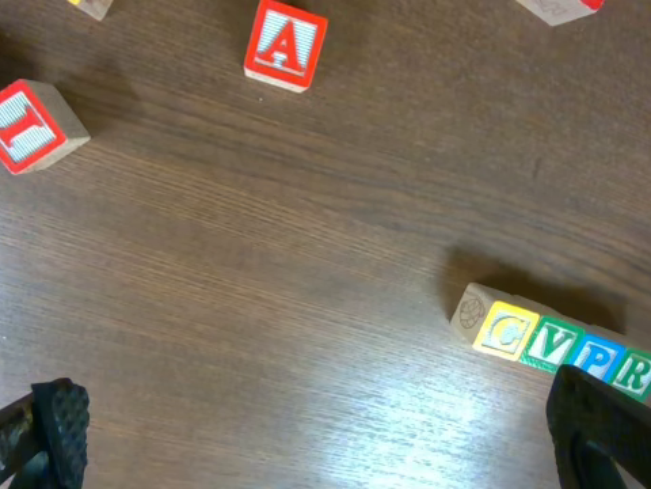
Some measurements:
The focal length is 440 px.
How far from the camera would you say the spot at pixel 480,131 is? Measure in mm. 244 millimetres
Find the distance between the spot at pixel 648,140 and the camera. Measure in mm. 261 millimetres
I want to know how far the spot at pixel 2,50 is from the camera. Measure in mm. 197 millimetres
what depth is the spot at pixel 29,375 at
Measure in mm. 240 millimetres
